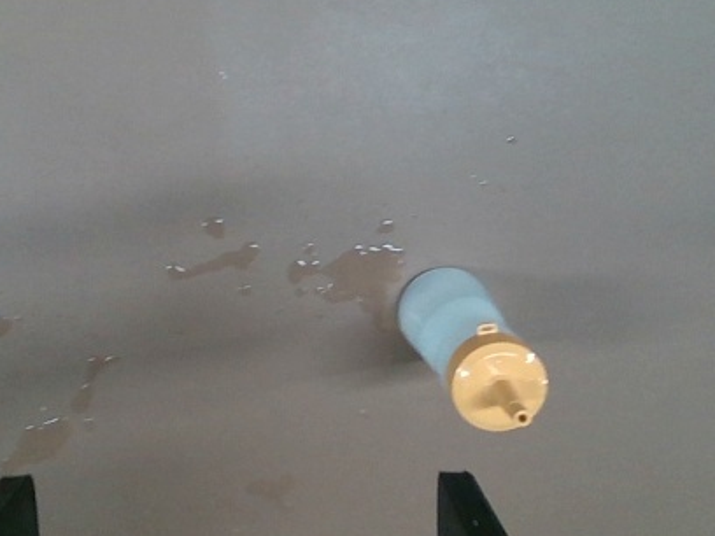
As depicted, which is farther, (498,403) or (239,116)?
(239,116)

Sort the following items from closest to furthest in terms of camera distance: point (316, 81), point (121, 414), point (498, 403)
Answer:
point (498, 403) < point (316, 81) < point (121, 414)

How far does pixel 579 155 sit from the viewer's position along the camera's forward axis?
1.731 ft

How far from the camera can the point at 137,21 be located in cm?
47.8

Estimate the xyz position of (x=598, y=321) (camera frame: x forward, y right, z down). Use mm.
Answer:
(557, 188, 41)

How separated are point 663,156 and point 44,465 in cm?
54.9

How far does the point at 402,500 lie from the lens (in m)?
0.577

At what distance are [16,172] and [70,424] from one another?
209 millimetres

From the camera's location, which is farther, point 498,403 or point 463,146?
point 463,146

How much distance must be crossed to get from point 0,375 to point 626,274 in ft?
1.654

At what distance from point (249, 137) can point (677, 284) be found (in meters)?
0.351

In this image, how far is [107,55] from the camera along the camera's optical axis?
0.482 meters

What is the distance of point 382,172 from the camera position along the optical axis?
0.518 metres

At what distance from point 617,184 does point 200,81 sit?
0.325 meters

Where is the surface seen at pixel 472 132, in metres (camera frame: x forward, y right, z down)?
(0.517, 0.085, -0.102)

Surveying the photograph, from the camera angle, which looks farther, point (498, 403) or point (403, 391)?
point (403, 391)

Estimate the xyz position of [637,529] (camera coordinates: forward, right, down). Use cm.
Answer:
(59.9, 23.0, 21.7)

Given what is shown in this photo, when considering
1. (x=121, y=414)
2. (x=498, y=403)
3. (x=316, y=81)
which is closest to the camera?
(x=498, y=403)

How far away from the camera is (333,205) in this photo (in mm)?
520

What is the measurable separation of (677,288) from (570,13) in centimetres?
22.8

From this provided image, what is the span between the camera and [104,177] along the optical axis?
500 mm

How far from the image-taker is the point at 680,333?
1.853 feet

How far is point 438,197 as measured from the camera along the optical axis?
52.6cm
